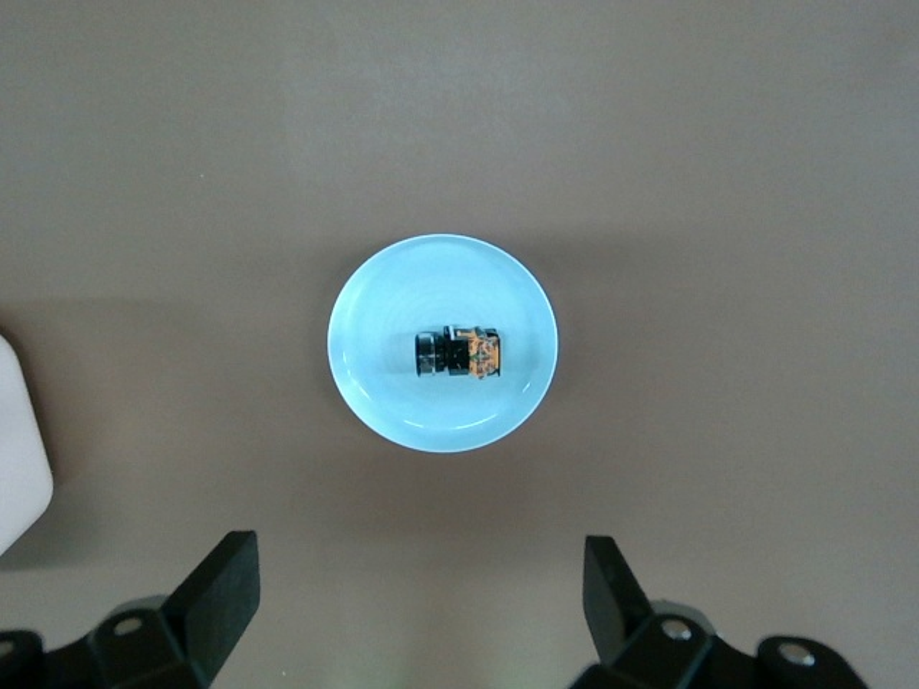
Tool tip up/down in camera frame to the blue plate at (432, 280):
up
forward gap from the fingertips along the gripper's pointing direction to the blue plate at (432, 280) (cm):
29
